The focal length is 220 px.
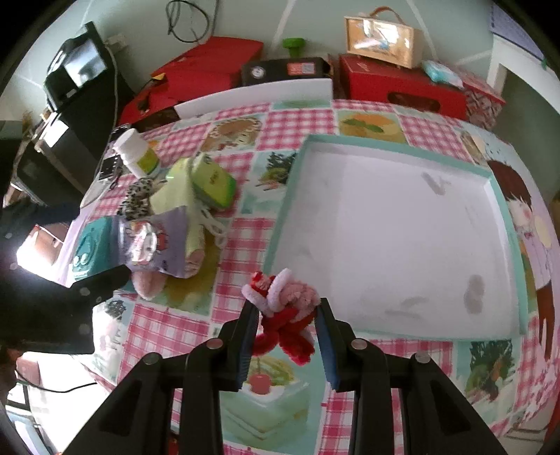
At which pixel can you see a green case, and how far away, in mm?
(213, 182), 235 mm

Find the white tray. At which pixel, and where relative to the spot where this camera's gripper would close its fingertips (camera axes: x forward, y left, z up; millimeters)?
(298, 182), offset (120, -16, 113)

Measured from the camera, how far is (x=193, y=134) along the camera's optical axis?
0.377m

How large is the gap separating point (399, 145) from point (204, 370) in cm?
30.6

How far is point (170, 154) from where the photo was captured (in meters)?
0.363

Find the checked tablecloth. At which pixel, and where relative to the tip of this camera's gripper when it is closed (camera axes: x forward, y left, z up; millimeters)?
[238, 252], offset (103, 51, 30)

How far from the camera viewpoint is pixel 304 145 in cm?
25.6

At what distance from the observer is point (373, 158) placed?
26.1cm

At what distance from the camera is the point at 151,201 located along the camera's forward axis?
19.7 centimetres

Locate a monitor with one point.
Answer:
[77, 66]

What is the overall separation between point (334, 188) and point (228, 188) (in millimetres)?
130

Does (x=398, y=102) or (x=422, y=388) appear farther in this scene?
(x=398, y=102)

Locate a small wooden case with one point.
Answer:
[381, 36]

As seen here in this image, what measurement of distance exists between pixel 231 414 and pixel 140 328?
0.499 ft

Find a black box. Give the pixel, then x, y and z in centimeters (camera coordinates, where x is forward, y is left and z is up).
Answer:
(283,71), at (35.7, 0.1, 38.5)

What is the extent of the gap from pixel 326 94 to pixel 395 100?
0.173m

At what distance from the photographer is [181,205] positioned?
176 millimetres

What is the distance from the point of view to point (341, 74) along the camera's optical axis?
1.423 ft

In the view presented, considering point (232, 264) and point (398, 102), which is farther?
point (398, 102)

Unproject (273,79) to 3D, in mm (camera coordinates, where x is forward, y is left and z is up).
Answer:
(372, 22, 371)

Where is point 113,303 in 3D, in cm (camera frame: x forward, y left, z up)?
(23.5, 25.2, -8.3)

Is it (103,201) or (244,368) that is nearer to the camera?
(244,368)

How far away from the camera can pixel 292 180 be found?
233 mm
